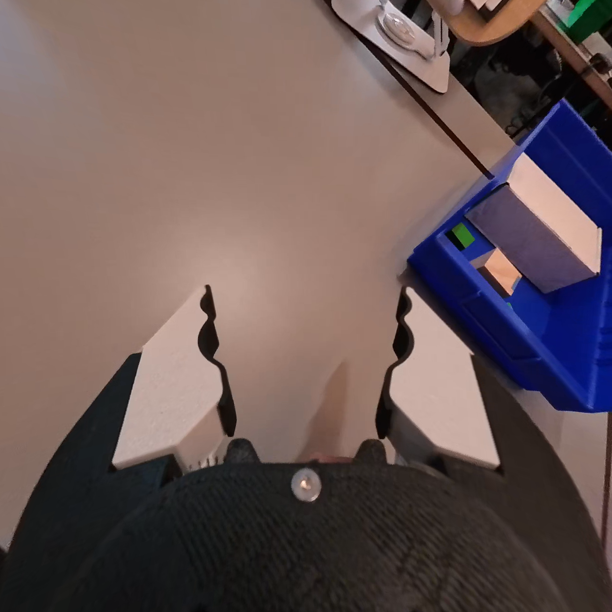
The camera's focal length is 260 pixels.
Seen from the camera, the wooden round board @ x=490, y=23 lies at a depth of 29.1 cm.
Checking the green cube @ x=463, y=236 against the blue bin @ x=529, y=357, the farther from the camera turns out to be the green cube.
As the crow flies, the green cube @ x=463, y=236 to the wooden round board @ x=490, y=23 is 25.0 cm.
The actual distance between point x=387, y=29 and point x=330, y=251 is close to 44.7 cm.
